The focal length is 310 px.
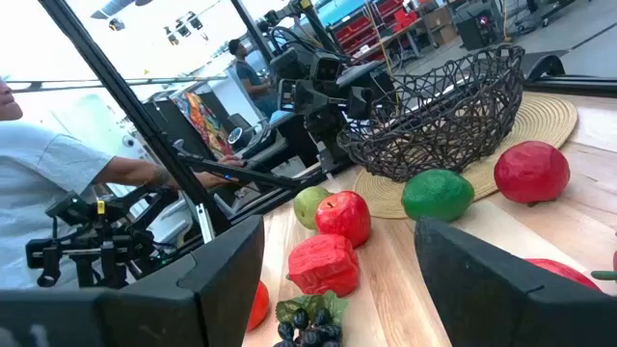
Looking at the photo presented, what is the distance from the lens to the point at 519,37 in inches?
139.10

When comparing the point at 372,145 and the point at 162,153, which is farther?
the point at 162,153

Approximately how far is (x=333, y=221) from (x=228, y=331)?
33.4 cm

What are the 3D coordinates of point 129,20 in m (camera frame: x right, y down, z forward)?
(-1.961, -1.668, 3.349)

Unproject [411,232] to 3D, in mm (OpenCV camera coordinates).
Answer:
(121, 70, 376)

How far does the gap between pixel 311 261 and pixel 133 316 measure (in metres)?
0.322

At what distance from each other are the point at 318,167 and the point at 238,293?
2.104 feet

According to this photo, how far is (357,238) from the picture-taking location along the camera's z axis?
0.402 m

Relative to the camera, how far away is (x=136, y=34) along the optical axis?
3390 mm

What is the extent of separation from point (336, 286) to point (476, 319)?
283 millimetres

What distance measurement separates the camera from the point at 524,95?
516 mm

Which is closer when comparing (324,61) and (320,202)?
(320,202)

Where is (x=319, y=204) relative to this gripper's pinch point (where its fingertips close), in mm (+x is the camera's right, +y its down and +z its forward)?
(3, 27, 363)

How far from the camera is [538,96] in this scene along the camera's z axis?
0.488 m

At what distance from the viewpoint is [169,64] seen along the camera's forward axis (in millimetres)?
3517

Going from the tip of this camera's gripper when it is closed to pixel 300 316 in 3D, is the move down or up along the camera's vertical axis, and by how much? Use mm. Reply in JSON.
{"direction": "down", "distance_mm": 120}

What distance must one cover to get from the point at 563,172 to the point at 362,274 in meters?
0.225

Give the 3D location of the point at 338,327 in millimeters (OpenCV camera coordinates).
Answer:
(27, 146, 298)

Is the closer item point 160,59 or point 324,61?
point 324,61

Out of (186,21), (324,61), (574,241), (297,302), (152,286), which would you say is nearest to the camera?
(152,286)

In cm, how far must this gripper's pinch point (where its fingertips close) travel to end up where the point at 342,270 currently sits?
25.1

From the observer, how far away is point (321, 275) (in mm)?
345

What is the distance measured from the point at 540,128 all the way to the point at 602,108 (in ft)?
0.220

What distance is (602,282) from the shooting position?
216 mm

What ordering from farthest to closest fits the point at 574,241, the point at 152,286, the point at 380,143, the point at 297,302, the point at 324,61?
the point at 324,61 > the point at 380,143 > the point at 297,302 > the point at 574,241 > the point at 152,286

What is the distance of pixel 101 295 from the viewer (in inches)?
1.39

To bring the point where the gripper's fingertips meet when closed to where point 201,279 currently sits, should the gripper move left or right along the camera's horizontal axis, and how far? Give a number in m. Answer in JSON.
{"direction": "left", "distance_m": 0.033}
